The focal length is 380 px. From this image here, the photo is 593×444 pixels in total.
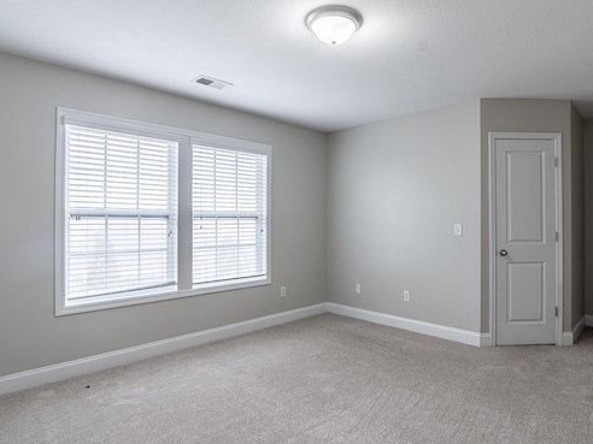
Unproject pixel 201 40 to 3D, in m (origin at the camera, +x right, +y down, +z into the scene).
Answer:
(-0.66, -1.28, 2.69)

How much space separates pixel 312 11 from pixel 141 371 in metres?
3.13

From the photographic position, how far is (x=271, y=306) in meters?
4.74

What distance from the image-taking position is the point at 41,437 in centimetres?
237

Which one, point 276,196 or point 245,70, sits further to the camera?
point 276,196

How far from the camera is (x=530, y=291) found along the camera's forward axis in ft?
12.4

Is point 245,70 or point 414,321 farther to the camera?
point 414,321

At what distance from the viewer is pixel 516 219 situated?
3.78m

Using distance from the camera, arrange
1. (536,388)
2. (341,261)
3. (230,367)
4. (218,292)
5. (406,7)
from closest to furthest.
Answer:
(406,7), (536,388), (230,367), (218,292), (341,261)

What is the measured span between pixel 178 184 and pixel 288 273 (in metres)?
1.83

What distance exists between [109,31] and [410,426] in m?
3.24

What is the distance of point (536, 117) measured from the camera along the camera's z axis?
374cm

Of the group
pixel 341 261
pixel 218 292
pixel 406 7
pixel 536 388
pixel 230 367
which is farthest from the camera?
pixel 341 261

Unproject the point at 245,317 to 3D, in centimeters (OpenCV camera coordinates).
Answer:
(-59, 112, 447)

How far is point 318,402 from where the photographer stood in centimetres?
268

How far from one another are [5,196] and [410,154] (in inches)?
152

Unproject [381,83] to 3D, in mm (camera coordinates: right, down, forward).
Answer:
(790, -1279, 3408)

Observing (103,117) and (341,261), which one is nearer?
(103,117)

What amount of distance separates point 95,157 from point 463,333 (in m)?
3.98

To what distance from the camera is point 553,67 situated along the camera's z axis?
116 inches

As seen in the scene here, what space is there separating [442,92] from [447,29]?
1277mm

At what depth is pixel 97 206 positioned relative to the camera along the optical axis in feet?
11.2

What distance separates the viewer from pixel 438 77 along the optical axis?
3232mm
